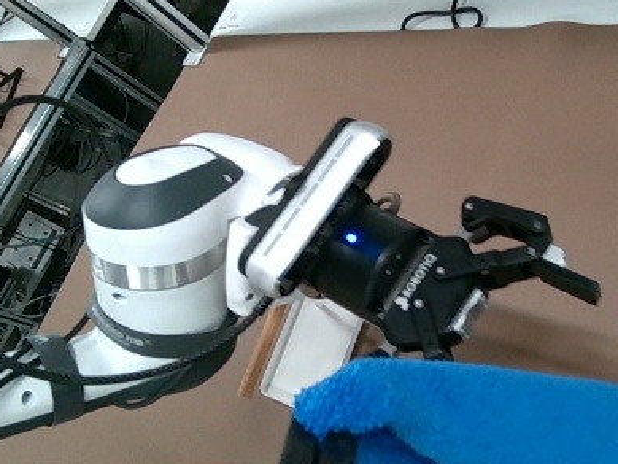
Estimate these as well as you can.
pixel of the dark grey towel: not found
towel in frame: Y
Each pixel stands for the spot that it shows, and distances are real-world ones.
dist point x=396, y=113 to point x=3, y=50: 1.856 metres
